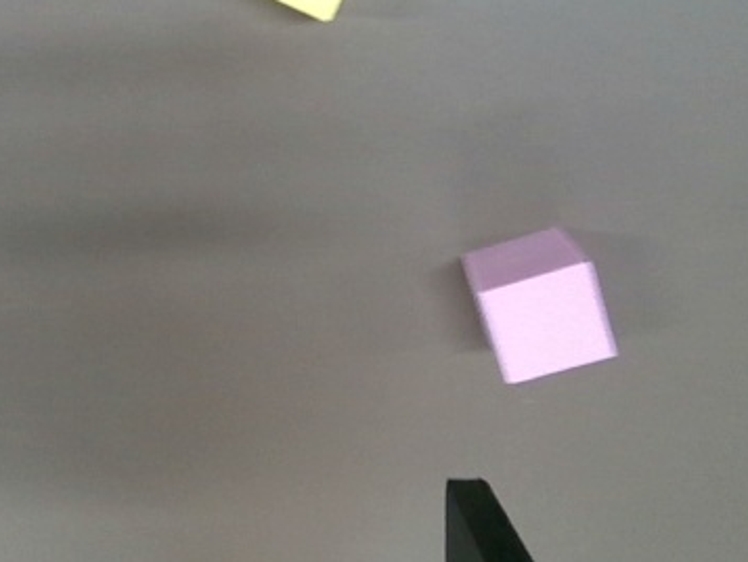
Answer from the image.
(1) Is the width of the adjoining pink block seen at [533, 282] above 3.5 centimetres?
Solution: yes
